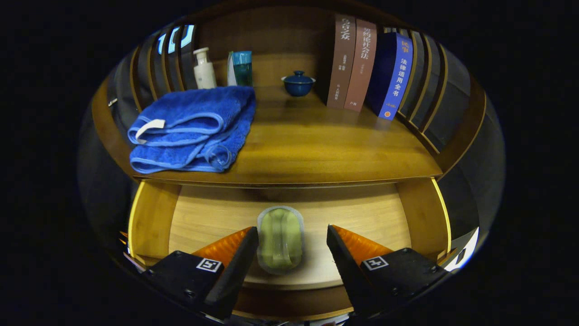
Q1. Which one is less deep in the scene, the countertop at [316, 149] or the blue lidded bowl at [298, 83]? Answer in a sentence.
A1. That's the countertop.

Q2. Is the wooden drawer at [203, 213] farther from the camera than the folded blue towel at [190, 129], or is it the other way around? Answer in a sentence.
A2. That's the wooden drawer.

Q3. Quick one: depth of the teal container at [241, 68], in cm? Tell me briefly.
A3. 21.2 cm from the camera.

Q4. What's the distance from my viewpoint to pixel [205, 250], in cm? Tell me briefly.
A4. 8.1 cm.

